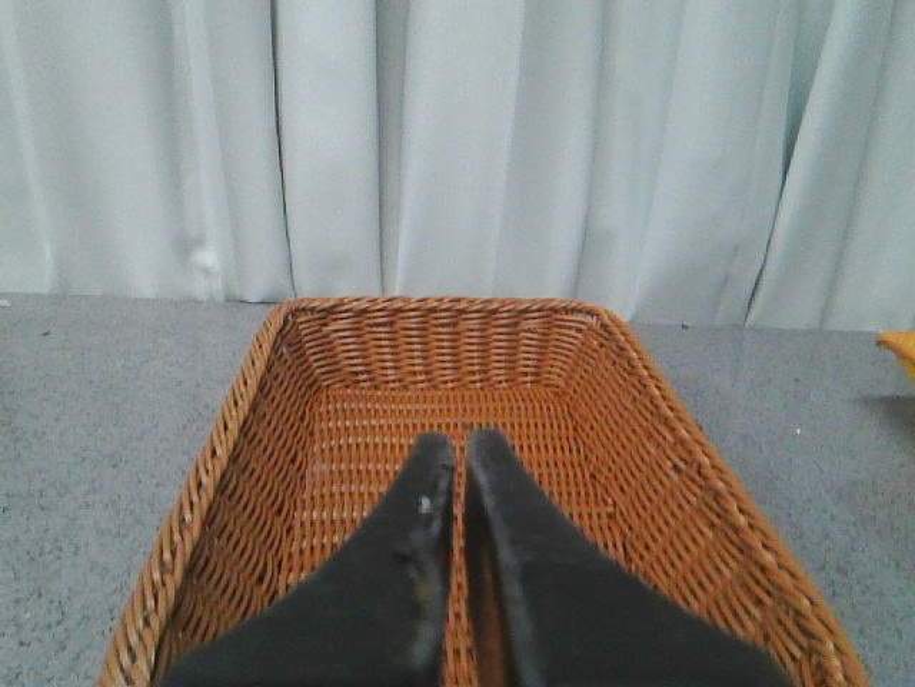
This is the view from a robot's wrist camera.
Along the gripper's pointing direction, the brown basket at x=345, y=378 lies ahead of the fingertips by 35.1 cm.
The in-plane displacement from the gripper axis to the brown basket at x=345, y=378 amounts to 7.4 cm to the left and 14.3 cm down.
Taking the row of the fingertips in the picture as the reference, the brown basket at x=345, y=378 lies above it.
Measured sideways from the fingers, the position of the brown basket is 7.4 cm to the left.
